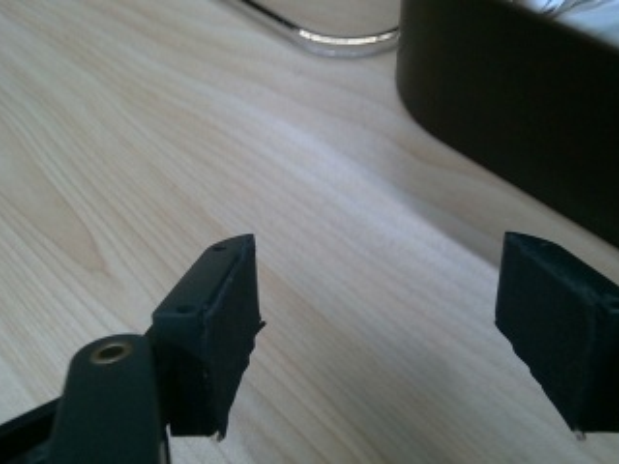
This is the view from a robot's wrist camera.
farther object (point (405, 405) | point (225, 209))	point (225, 209)
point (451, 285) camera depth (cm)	13.5
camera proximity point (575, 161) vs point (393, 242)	point (575, 161)
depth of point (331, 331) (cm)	13.3
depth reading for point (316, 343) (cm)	13.1
